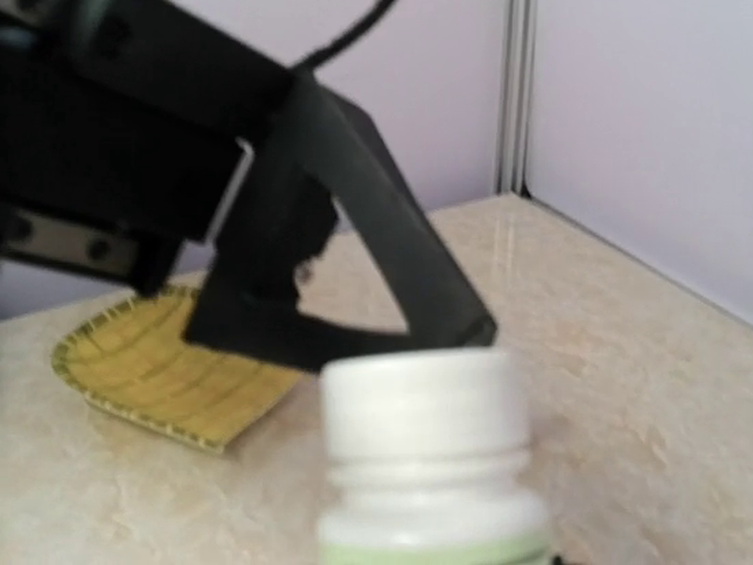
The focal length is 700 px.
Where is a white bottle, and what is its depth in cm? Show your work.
Location: (427, 428)
Edges: (328, 456), (529, 456)
Apparent size = 529 − 328 = 201 px
True size ≈ 2.3 cm
Distance from the camera = focal length × true size / apparent size = 700 × 2.3 / 201 = 8.0 cm
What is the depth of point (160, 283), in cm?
16.5
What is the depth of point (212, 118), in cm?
14.5
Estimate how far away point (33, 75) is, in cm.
12.2
